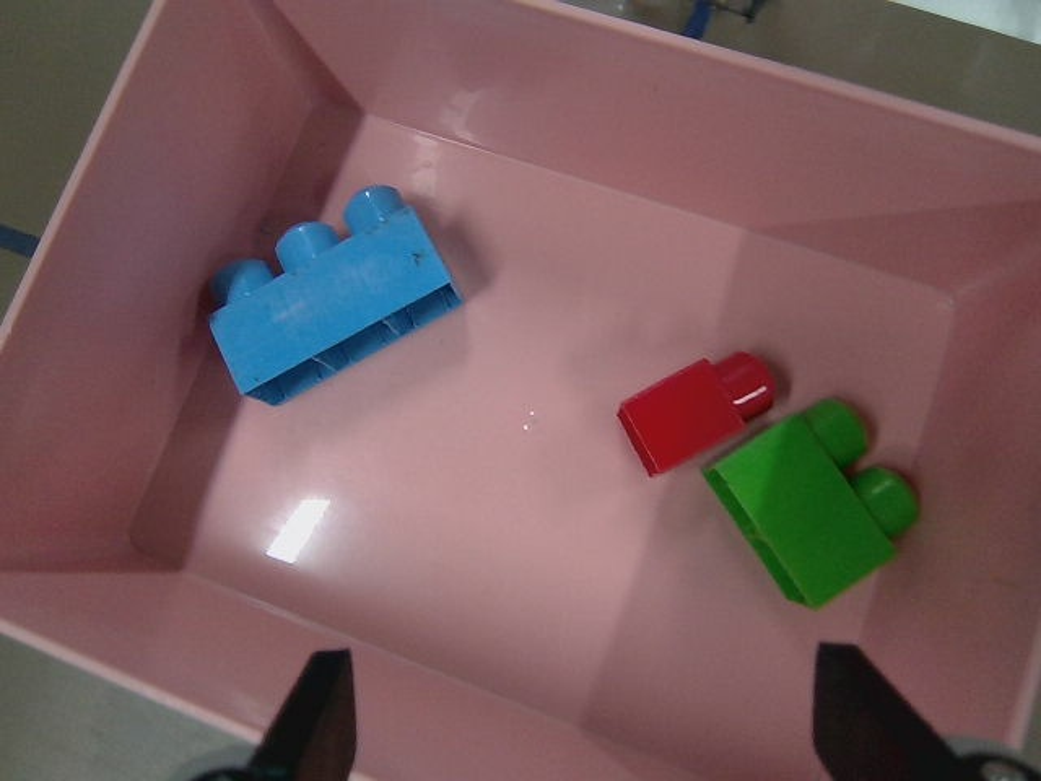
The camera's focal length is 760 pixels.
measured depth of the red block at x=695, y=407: 32.1 cm.
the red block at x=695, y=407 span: 6.5 cm.
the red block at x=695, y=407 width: 3.4 cm.
